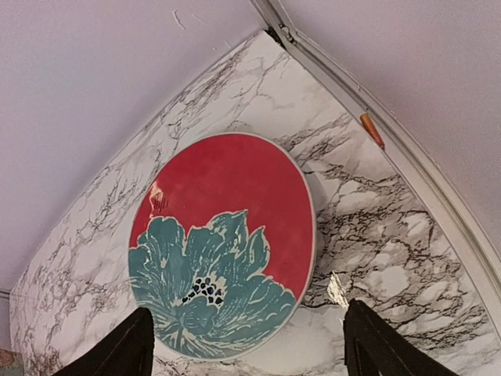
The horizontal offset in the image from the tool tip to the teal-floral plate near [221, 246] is 2.1 centimetres to the left.
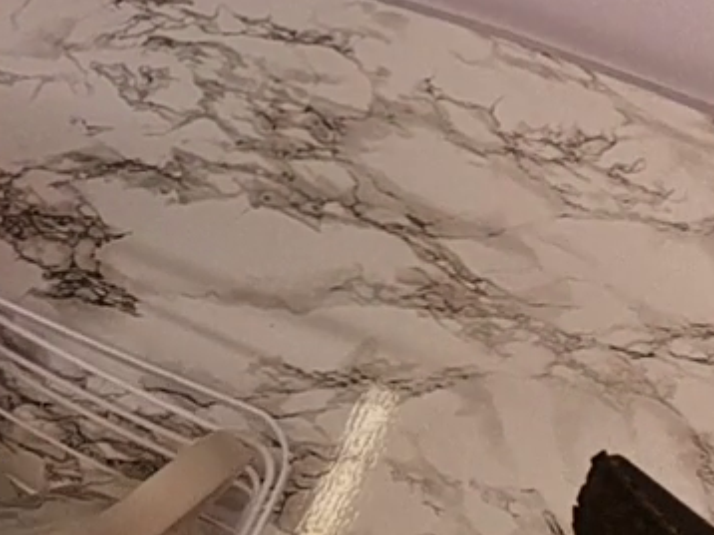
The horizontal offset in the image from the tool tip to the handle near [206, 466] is 2.5 centimetres to the left.
